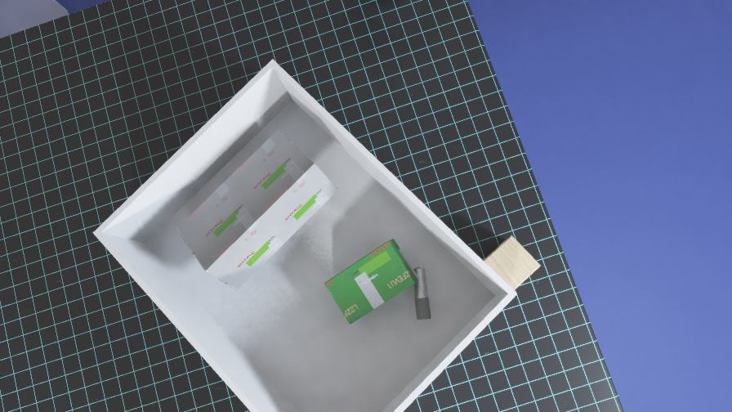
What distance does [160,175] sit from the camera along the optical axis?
2.325 ft

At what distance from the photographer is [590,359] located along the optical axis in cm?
74.2

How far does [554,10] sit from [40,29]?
138.7cm

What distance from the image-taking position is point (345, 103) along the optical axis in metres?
0.828

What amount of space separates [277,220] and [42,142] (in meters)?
0.402

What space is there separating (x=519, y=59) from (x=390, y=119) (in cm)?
104.7

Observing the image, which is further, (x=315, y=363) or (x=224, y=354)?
(x=315, y=363)

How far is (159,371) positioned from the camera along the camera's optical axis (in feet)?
2.588

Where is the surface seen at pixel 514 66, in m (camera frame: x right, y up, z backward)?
(0.434, 0.408, -1.725)

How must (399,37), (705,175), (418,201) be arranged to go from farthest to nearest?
(705,175)
(399,37)
(418,201)

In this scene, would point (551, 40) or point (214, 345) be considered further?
point (551, 40)

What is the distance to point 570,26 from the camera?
68.08 inches

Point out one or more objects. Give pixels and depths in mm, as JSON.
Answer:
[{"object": "battery", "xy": [421, 295], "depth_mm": 753}, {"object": "cube", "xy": [511, 262], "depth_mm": 721}, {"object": "box", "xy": [372, 281], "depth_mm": 731}]

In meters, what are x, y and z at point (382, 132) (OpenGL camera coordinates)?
(0.023, 0.102, -0.816)

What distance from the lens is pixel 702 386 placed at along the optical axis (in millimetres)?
1536

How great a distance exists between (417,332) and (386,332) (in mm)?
40

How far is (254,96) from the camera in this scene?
2.430ft

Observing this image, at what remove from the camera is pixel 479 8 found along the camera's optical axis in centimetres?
176.4
